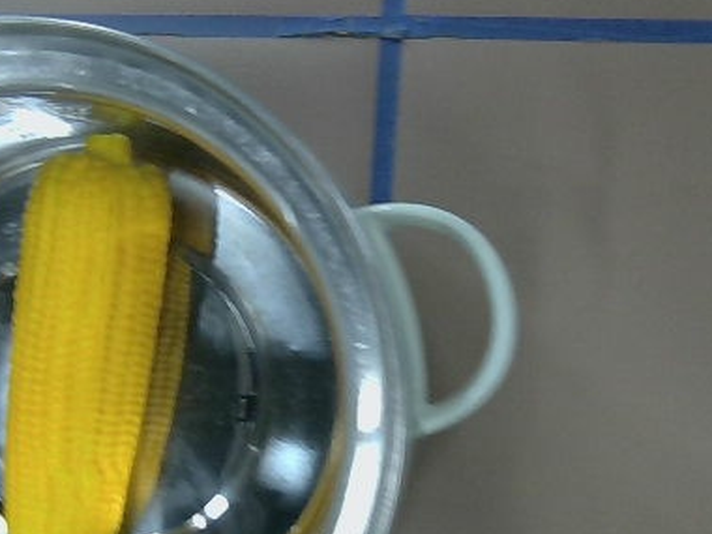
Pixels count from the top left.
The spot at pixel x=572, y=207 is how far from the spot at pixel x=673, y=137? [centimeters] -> ~5.1 centimeters
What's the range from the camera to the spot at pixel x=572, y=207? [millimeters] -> ~381 millimeters
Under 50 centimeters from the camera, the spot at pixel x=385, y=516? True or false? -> true
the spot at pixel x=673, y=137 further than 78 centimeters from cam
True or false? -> false
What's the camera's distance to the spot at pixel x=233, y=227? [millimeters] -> ~331 millimeters
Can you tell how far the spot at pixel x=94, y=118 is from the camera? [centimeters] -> ~29.6 centimeters
